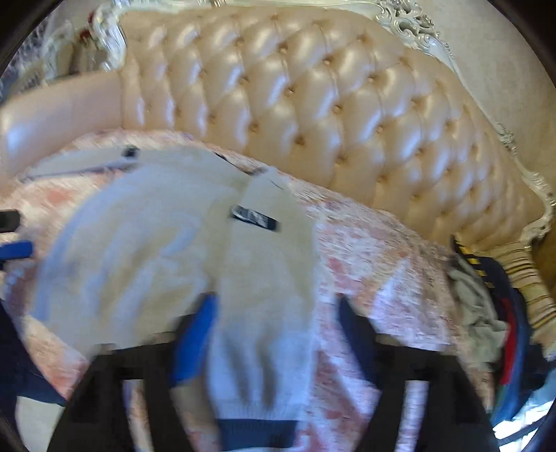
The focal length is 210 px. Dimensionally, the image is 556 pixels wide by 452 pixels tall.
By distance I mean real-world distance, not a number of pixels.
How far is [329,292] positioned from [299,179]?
364mm

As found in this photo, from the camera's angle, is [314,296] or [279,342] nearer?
[279,342]

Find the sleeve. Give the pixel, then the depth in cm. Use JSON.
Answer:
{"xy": [264, 313], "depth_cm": 19.9}

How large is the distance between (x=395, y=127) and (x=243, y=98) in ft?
1.409

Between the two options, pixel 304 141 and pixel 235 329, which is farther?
pixel 304 141

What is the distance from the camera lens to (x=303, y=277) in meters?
0.249

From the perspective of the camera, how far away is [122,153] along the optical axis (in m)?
0.336

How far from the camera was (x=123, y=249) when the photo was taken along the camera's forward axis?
7.87 inches

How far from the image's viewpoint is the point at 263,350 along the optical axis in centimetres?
16.6

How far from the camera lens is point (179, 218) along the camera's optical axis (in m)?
0.267

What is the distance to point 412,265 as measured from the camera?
1.183 ft

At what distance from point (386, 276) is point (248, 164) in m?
0.405

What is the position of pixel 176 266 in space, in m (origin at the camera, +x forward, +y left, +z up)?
(0.216, 0.109, -0.029)

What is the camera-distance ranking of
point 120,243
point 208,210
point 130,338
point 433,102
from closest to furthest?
point 130,338, point 120,243, point 208,210, point 433,102

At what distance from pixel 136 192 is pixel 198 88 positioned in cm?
41.5

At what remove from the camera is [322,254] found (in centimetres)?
30.3

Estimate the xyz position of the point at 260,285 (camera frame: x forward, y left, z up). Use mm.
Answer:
(224, 16, -50)

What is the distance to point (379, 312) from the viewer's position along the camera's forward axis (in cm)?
24.1
